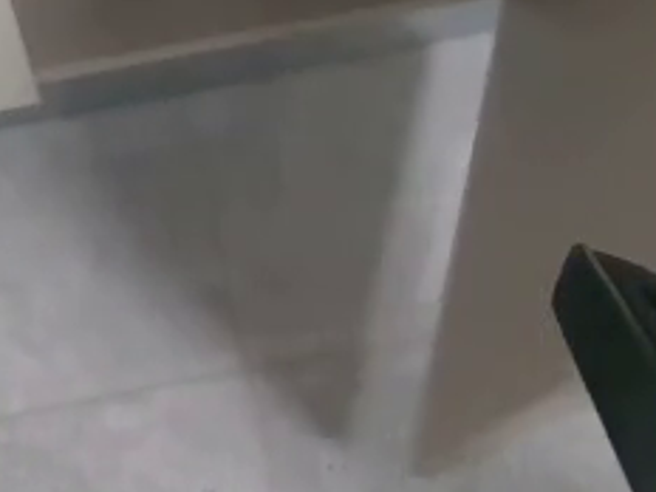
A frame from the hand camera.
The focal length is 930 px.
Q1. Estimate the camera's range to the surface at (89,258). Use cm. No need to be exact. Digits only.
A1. 76

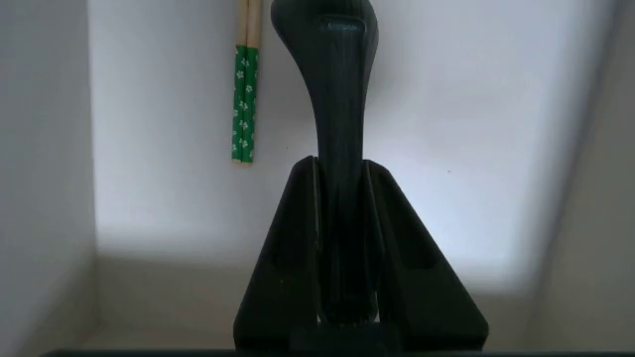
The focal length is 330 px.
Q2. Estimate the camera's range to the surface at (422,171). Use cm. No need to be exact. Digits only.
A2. 22

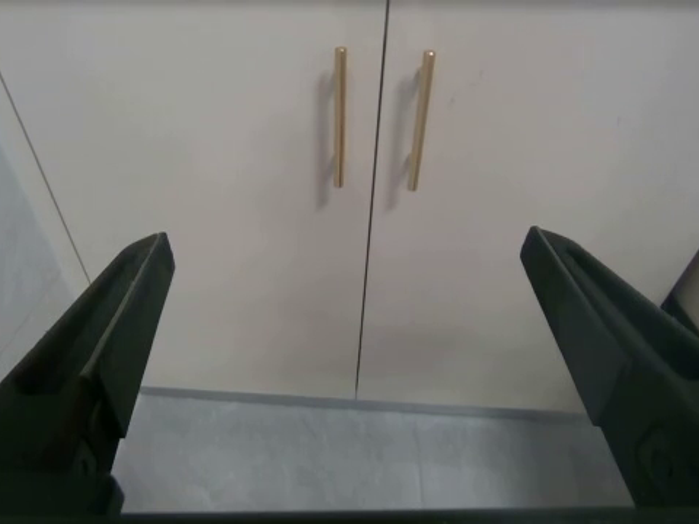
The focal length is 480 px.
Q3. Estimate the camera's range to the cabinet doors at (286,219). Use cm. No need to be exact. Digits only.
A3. 55

